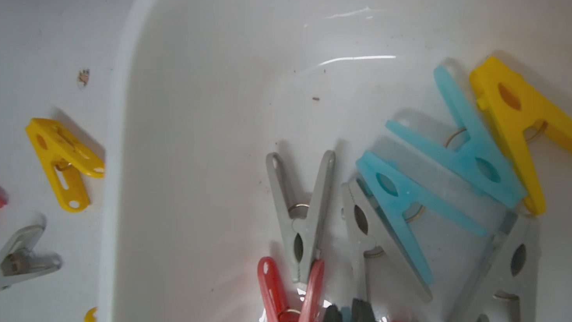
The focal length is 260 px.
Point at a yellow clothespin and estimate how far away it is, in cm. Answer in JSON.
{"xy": [64, 155], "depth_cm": 13.8}
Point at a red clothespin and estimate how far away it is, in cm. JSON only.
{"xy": [298, 321], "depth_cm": 11.0}
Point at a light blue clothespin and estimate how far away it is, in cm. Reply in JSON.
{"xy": [477, 161], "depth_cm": 9.6}
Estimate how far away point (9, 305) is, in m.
0.163
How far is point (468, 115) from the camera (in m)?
0.095
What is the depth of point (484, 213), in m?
0.098
